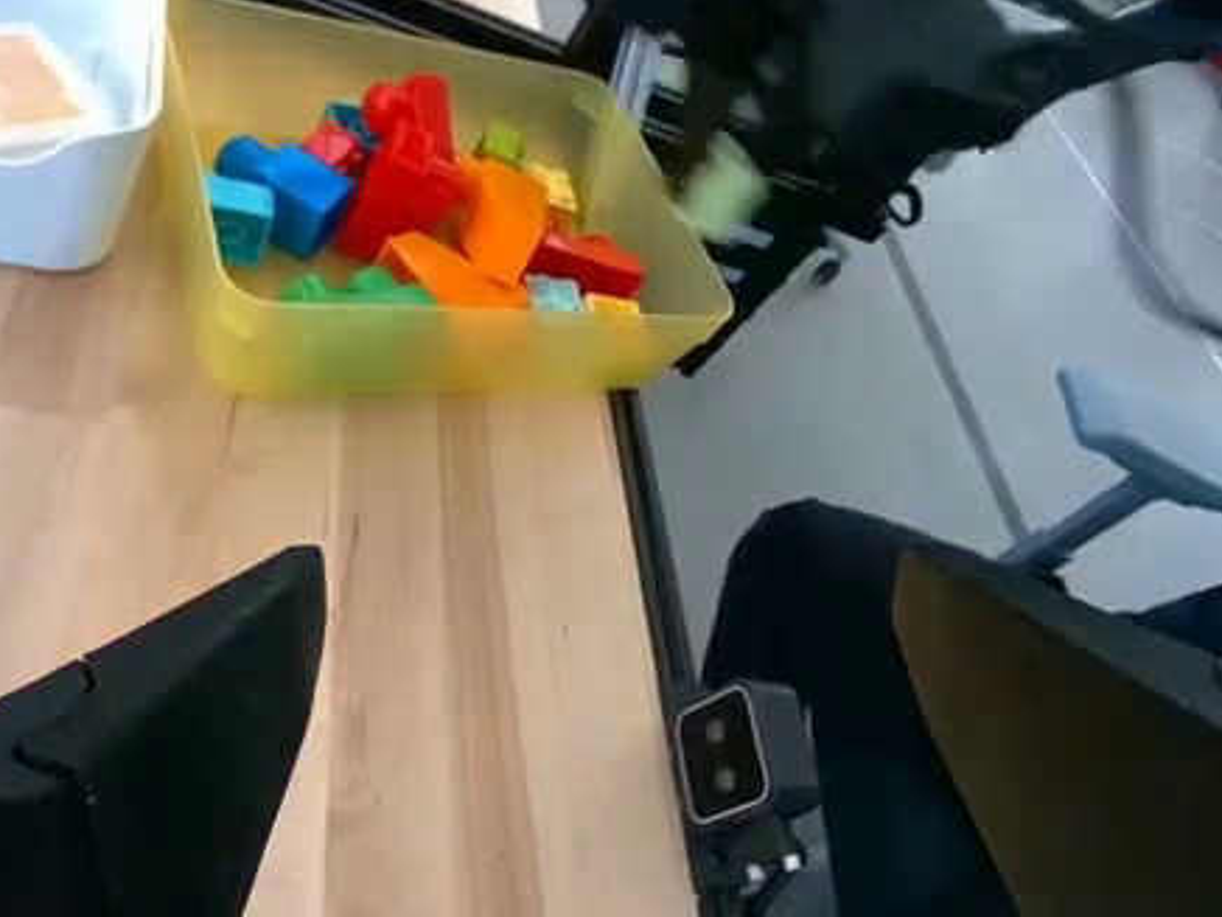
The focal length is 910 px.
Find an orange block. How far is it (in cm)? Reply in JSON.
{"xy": [505, 228], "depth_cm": 43.5}
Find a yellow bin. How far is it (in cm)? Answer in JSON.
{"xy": [262, 60], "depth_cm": 44.3}
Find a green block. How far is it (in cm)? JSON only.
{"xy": [500, 147], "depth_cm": 50.9}
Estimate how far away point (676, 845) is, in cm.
34.6
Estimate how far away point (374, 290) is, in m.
0.403
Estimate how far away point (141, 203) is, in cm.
40.5
